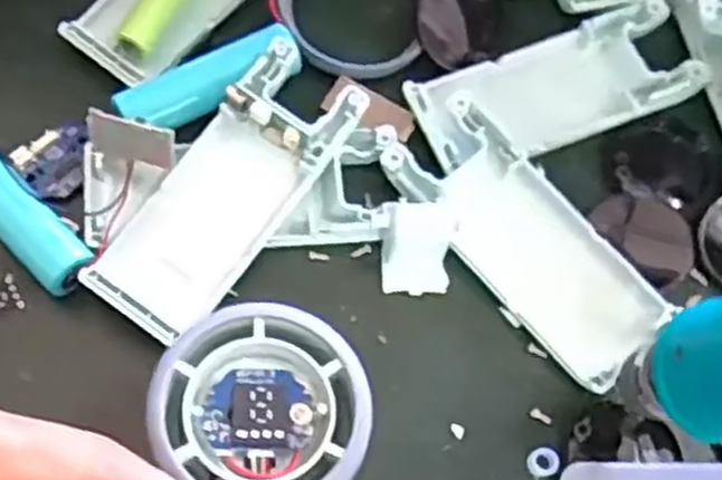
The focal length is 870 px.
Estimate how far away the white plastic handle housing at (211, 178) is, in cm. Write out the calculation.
Edge pixels: (350, 89), (151, 337)
True span ≈ 10.4 cm
Span in pixels = √((350 − 151)² + (337 − 89)²) = 318 px
Depth = focal length × true span ÷ span in pixels = 870 × 10.4 ÷ 318 = 28.5 cm
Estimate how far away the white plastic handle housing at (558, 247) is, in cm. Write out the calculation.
Edge pixels: (459, 102), (667, 319)
True span ≈ 10.0 cm
Span in pixels = √((667 − 459)² + (319 − 102)²) = 301 px
Depth = focal length × true span ÷ span in pixels = 870 × 10.0 ÷ 301 = 28.9 cm
